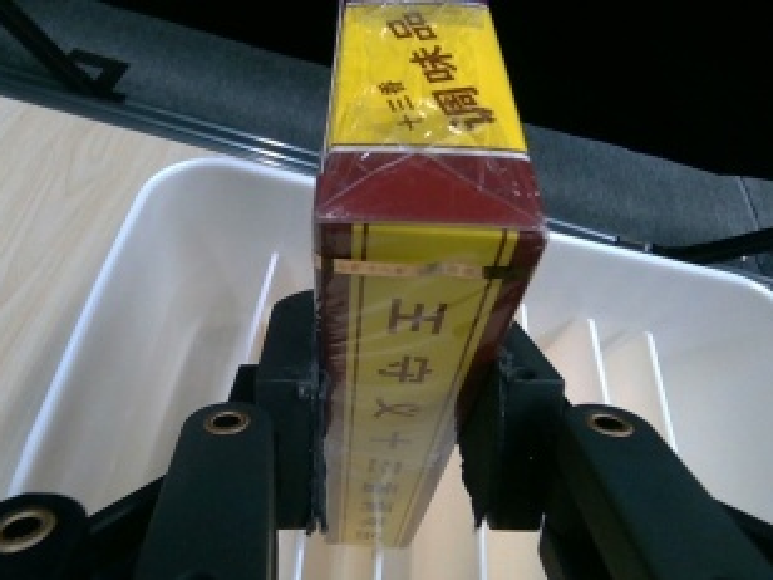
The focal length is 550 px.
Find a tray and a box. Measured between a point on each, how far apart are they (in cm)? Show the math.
Tray: at (184, 239), depth ~ 20.4 cm
Box: at (425, 302), depth ~ 6.9 cm
Gap in the image plane ~ 7.2 cm
Depth gap = 20.4 - 6.9 = 13.5 cm
Straight-line distance = sqrt(gap in the image plane**2 + depth gap**2) = sqrt(7.2**2 + 13.5**2) = 15.3 cm
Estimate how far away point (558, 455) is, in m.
0.074
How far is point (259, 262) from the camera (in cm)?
22.1
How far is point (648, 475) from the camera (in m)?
0.061
